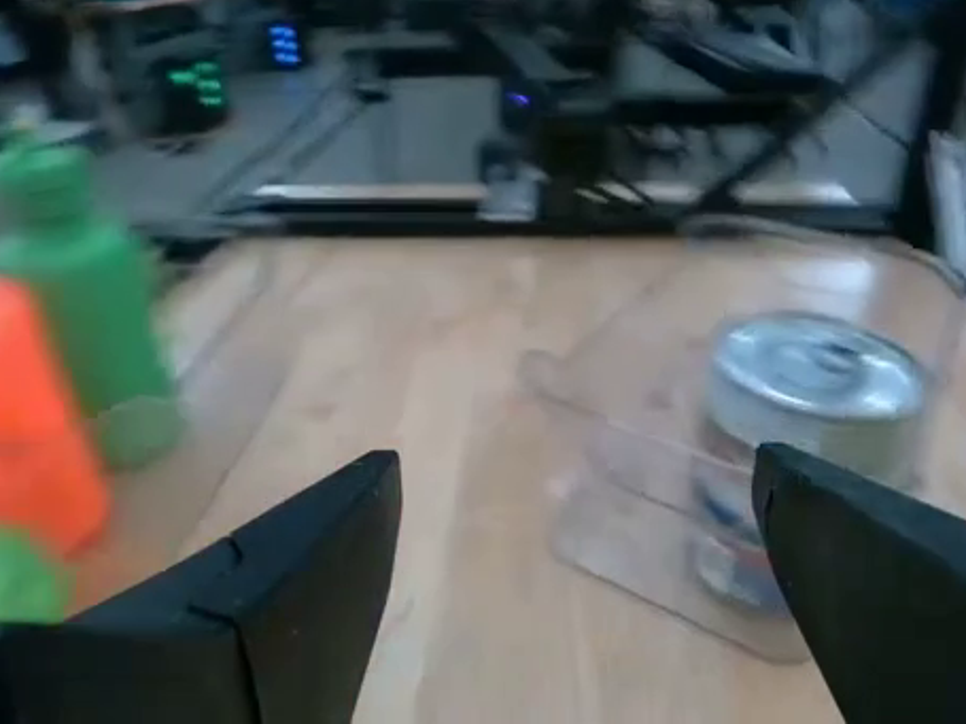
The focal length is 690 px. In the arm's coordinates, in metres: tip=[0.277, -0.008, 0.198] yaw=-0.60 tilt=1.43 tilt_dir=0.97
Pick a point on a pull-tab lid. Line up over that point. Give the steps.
Pull-tab lid: pixel (809, 362)
Where the gripper would land: below the image
Gap right in the image ≈ 0.113 m
Gap up in the image ≈ 0.166 m
Image right, in the arm's axes = (cos(yaw), sin(yaw)) = (cos(-0.60), sin(-0.60)) = (0.825, -0.565)
Image up, in the arm's axes = (-sin(yaw), cos(yaw)) = (0.565, 0.825)
Move = gap right * image right + gap up * image up = 0.113 * (0.825, -0.565) + 0.166 * (0.565, 0.825) = (0.187, 0.073) m
New position = tip + move = (0.277, -0.008) + (0.187, 0.073) = (0.464, 0.065) m
Distance to move = sqrt(0.187^2 + 0.073^2) = 0.201 m
Lined up to begin with (within 0.02 m)? 0.201 >= 0.02, so no
